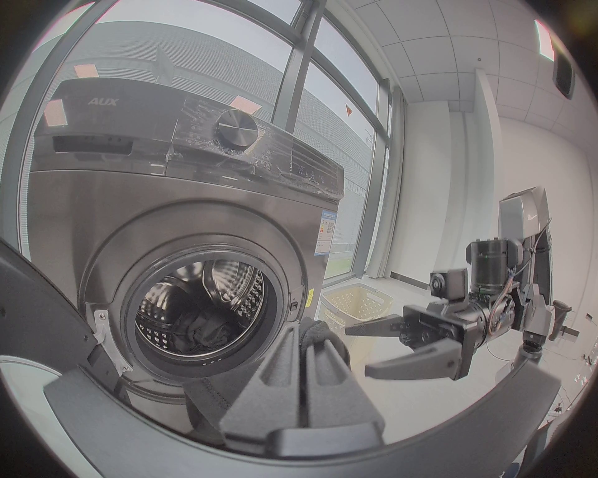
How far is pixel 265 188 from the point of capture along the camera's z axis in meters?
0.252

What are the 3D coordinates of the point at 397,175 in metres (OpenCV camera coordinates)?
(1.315, -0.830, 1.863)

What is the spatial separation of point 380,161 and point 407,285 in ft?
5.675

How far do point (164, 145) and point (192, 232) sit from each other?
11.9cm

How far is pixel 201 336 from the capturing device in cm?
34.8

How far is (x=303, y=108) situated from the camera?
993mm

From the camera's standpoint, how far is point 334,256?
1698mm

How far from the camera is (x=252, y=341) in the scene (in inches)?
14.42

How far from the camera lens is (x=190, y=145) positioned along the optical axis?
0.512ft

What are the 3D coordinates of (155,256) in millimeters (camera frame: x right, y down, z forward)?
(-190, 24, 171)

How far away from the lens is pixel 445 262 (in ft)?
5.400

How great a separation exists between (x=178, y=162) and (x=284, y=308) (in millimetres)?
347

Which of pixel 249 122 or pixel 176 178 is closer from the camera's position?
pixel 176 178

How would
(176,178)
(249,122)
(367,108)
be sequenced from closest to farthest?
(176,178) < (249,122) < (367,108)

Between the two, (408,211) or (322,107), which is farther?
(408,211)

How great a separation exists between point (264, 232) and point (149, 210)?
0.179 meters

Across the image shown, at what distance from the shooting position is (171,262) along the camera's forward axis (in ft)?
0.601
